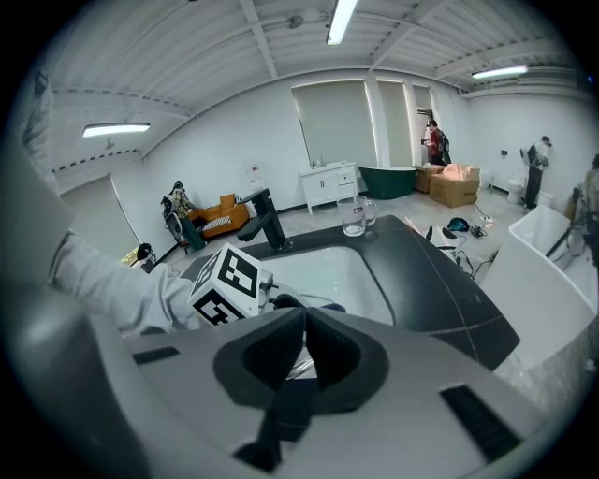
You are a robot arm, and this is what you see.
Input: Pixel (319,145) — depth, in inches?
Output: 100 in
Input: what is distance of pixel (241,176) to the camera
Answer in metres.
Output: 2.70 m
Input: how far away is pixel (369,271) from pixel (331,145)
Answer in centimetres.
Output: 304 cm
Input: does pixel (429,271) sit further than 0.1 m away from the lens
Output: yes
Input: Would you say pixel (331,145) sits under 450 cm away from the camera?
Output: yes
